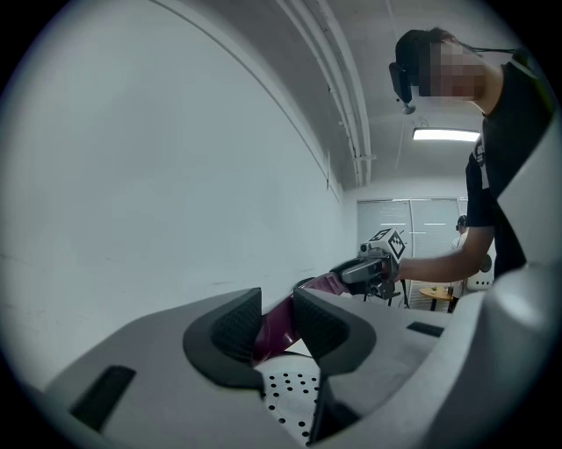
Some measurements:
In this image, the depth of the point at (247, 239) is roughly 0.562 m.
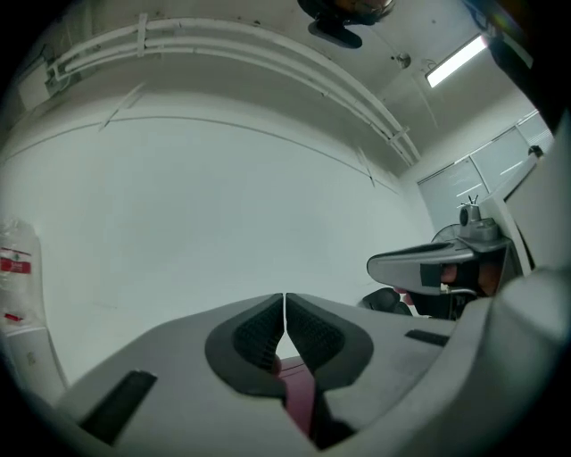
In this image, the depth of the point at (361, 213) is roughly 1.073 m.
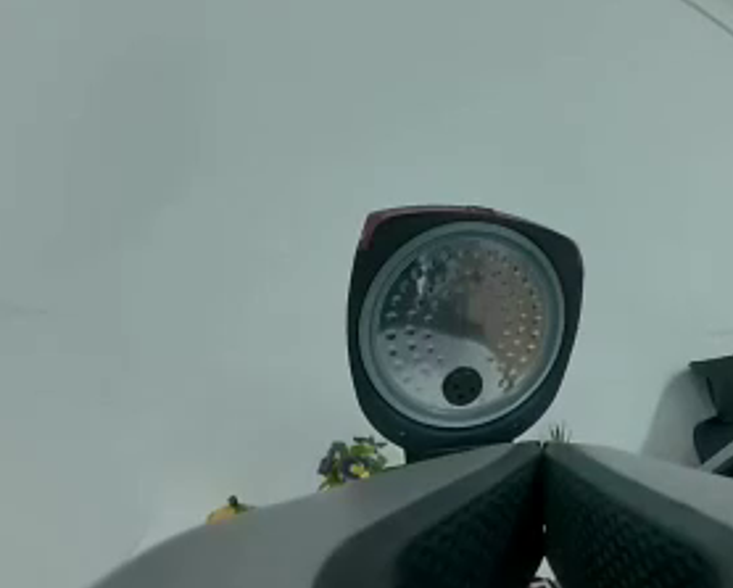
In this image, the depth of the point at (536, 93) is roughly 0.736 m.
